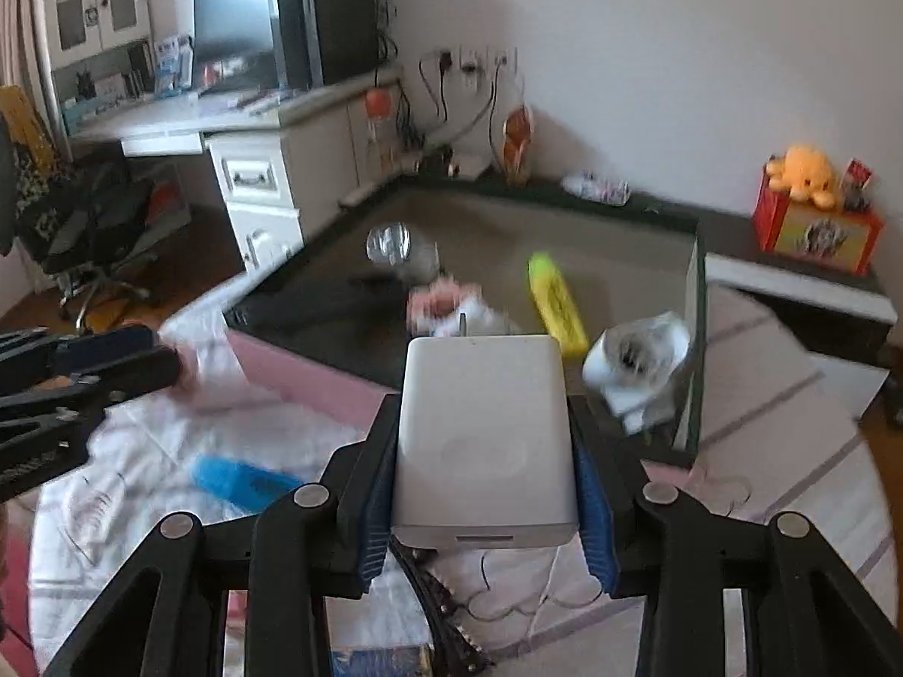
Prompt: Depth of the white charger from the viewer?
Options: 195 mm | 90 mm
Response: 90 mm

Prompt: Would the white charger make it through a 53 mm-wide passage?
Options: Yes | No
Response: Yes

